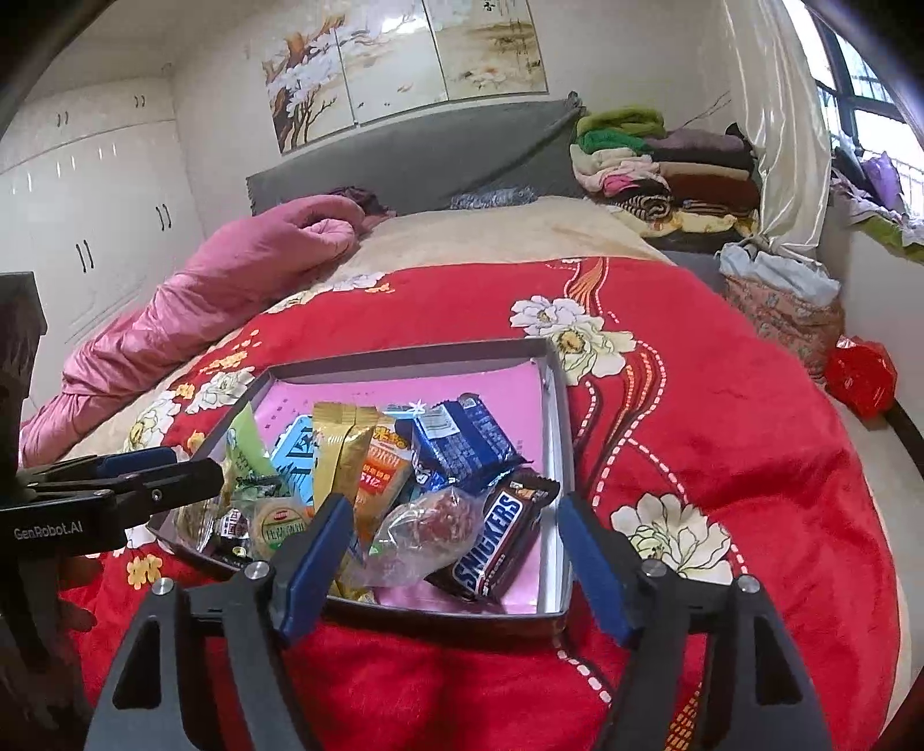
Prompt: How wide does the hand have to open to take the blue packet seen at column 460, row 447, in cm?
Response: ~5.8 centimeters

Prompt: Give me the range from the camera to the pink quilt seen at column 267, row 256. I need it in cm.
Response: ~70.2 centimeters

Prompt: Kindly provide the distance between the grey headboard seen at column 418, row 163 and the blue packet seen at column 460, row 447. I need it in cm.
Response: ~203.6 centimeters

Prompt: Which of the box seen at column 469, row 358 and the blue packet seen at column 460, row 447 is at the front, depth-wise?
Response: the blue packet

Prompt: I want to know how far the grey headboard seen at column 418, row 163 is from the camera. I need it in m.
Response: ~1.671 meters

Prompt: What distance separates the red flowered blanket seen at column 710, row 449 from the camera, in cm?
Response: ~18.4 centimeters

